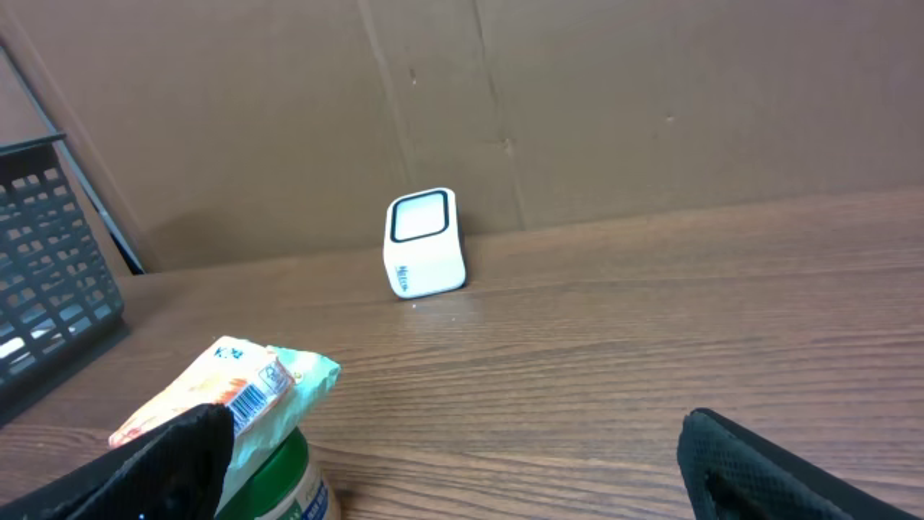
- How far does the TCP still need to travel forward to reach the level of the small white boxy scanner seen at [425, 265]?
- Close to 41.0 centimetres.
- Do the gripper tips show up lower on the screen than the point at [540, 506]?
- No.
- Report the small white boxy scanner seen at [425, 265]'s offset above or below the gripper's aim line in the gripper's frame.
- The gripper should go 15.7 centimetres down.
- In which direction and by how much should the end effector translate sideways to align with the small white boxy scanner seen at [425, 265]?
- 4.0 centimetres left, roughly.
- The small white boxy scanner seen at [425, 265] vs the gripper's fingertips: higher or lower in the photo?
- In the photo, the small white boxy scanner seen at [425, 265] appears higher than the gripper's fingertips.
